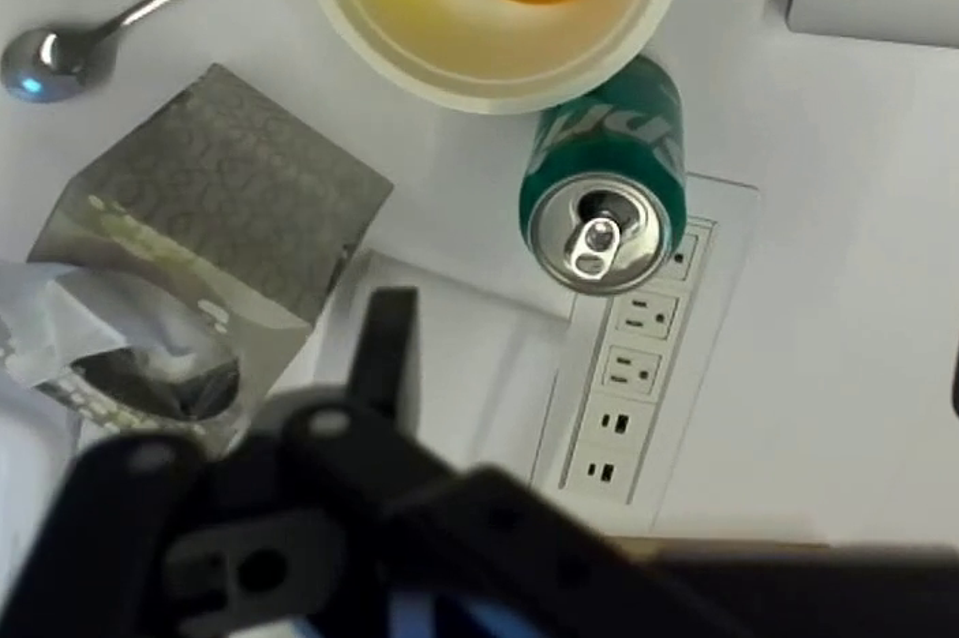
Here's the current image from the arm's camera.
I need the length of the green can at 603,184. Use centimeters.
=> It's 8.7 cm long.
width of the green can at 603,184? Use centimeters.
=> The green can at 603,184: about 6.1 cm.
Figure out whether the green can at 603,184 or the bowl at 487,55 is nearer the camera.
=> The green can is closer.
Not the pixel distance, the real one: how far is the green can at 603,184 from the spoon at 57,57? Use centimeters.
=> Around 29.4 cm.
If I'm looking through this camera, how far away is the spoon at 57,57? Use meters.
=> 0.491 m, roughly.
